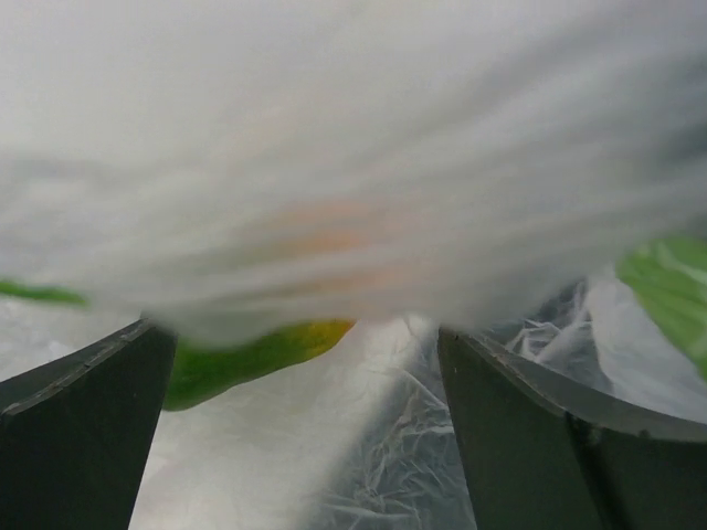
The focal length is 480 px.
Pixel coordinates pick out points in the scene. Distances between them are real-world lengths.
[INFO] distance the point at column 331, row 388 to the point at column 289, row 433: 3.3 cm
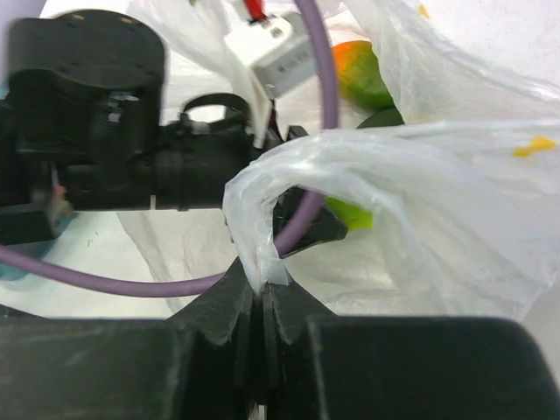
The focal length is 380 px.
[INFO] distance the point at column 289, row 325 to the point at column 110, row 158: 15.8 cm
